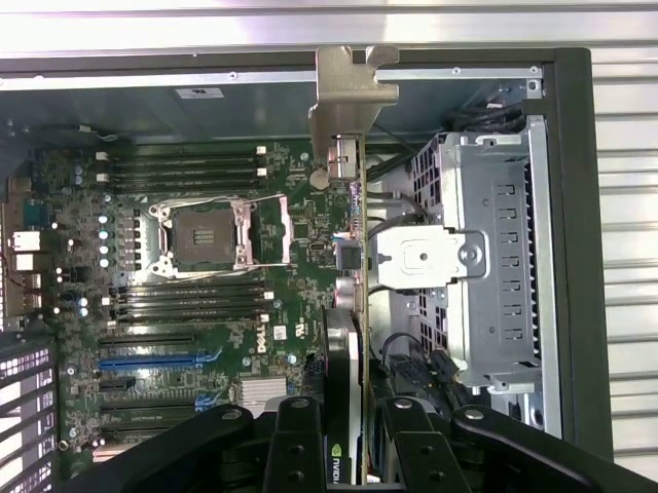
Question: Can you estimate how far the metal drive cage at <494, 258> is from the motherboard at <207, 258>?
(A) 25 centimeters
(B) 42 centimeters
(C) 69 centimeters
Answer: (A) 25 centimeters

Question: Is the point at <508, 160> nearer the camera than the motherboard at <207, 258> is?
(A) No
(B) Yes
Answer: (B) Yes

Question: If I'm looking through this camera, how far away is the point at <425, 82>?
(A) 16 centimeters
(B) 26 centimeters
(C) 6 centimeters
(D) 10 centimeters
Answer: (B) 26 centimeters

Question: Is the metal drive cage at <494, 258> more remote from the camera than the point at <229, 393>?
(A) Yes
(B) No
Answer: (B) No

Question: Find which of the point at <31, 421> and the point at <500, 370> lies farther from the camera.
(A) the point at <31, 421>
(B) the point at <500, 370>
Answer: (A) the point at <31, 421>

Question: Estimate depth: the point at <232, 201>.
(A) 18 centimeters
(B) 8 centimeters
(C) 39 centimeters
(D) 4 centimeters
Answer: (C) 39 centimeters

